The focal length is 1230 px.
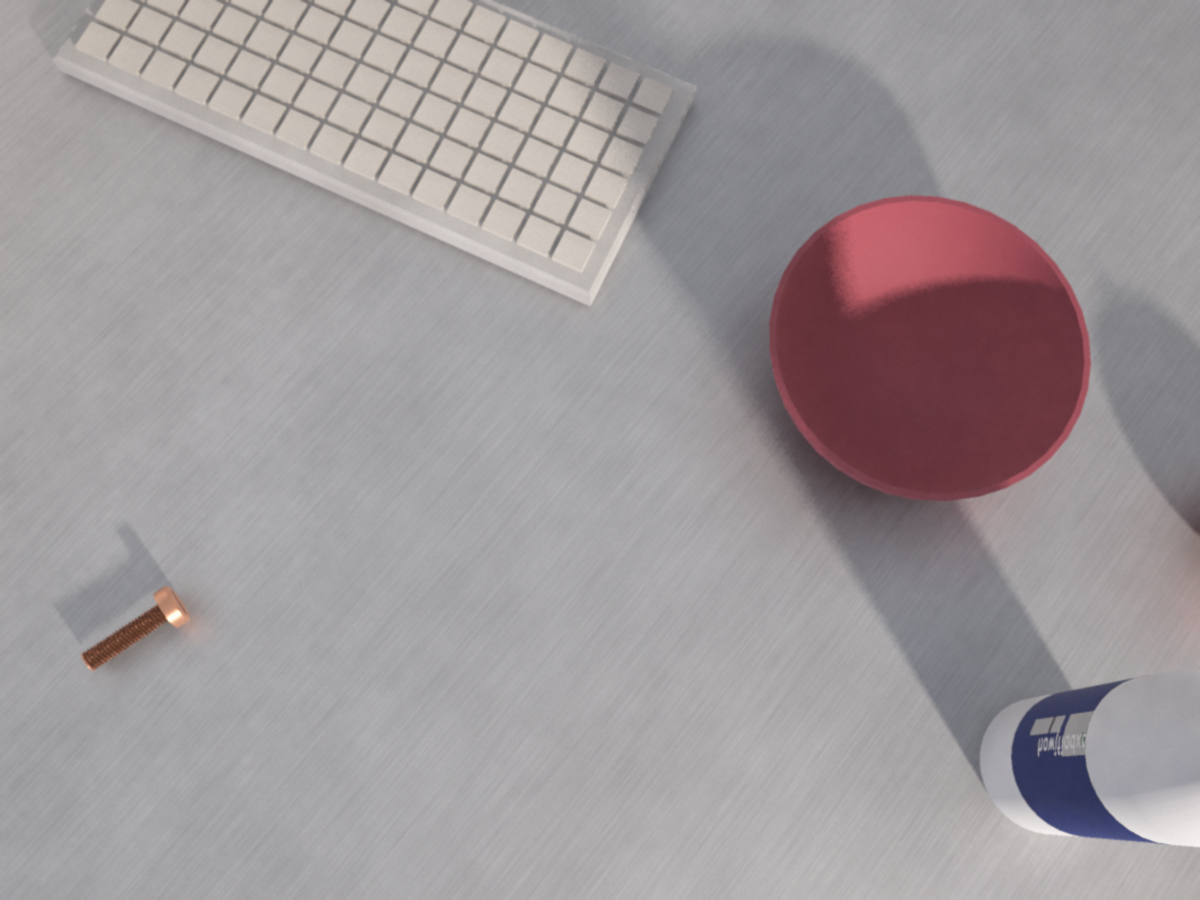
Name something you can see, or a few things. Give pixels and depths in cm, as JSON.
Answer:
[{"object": "keyboard", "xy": [411, 113], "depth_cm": 62.0}]

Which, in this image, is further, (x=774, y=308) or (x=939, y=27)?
(x=939, y=27)

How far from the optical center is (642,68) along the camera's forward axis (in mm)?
632

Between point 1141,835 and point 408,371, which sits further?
point 408,371

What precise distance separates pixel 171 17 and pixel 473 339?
0.758ft

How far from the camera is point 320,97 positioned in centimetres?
61.8

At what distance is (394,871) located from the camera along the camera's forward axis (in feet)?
1.76

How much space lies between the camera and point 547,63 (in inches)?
24.71

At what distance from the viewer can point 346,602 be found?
567mm

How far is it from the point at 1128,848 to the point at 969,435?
19.9cm

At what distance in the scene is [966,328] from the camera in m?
0.61

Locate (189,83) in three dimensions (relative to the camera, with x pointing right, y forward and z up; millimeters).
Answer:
(-206, 617, 184)

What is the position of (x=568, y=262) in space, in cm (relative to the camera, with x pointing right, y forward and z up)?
(-1.5, 59.9, 9.1)

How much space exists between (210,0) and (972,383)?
1.414ft

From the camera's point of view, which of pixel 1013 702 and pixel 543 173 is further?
pixel 543 173

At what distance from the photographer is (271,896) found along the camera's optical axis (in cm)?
53.2

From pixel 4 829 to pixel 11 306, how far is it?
0.805ft

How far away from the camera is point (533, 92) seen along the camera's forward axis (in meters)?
0.62
